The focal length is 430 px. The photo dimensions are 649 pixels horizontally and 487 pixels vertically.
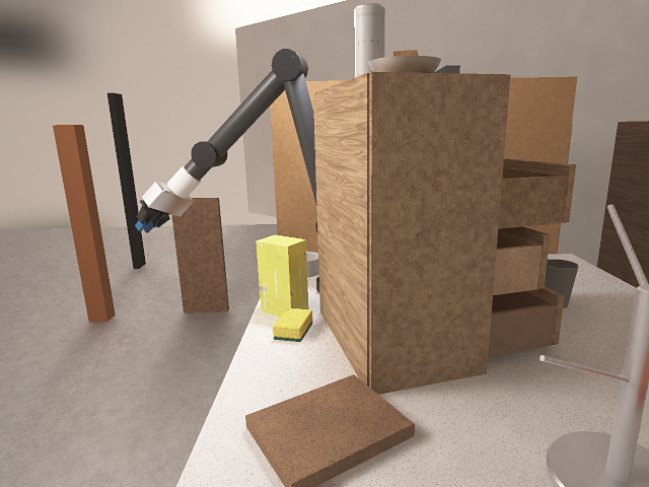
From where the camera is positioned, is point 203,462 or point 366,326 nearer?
point 203,462

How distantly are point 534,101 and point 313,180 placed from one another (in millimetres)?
840

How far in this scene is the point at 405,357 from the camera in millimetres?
673

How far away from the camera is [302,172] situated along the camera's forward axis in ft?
4.737

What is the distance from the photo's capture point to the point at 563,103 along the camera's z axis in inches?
53.71

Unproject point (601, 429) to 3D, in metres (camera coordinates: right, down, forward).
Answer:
(0.384, 0.258, 0.580)

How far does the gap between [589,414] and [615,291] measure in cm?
57.5

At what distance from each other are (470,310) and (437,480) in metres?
0.265

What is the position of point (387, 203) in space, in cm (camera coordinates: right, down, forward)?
(9.0, -5.7, 60.2)

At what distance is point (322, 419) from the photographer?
593mm

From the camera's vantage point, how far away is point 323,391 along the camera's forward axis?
0.658m

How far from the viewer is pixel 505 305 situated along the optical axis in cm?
88.9

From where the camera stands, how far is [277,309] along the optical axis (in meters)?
0.971

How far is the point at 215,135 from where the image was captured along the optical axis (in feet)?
3.583

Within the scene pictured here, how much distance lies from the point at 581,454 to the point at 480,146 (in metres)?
0.423

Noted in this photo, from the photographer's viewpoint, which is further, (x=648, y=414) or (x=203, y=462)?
(x=648, y=414)

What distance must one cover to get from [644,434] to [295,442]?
472 mm

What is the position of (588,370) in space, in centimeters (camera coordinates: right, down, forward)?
(27.2, 13.1, 43.2)

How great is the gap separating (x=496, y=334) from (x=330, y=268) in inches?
13.07

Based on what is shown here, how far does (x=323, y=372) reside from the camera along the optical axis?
0.745 metres
